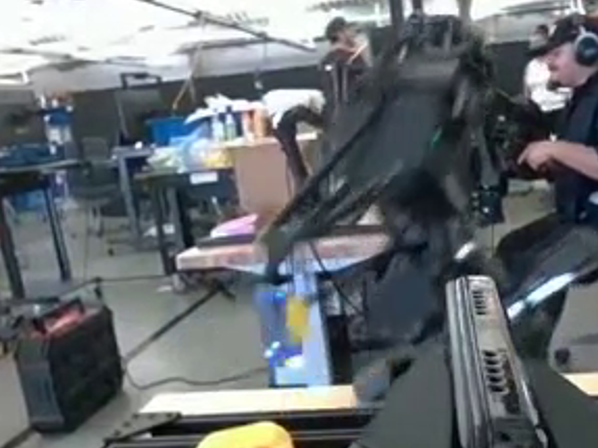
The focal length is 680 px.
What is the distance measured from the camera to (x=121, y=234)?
5.24m

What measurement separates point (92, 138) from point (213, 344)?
225.1 centimetres

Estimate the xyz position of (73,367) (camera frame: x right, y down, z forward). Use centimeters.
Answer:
(-89.9, 59.3, 292.2)

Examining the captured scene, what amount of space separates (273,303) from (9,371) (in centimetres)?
186.0

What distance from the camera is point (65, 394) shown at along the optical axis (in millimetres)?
2839

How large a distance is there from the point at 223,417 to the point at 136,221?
4.58 meters

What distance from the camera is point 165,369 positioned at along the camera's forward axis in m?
3.26

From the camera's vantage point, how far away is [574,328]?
264.5 cm

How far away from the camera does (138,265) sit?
5.19 meters

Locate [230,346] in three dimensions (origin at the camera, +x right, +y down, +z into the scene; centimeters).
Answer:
(-32.9, 61.7, 345.4)

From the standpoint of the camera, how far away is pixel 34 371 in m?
2.83

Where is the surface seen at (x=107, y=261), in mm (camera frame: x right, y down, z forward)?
(-1393, 291, 5364)

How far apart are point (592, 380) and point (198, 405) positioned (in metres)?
0.46

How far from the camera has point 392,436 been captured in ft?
0.24

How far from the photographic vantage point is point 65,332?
2920 mm

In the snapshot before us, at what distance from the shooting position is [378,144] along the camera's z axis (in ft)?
1.23
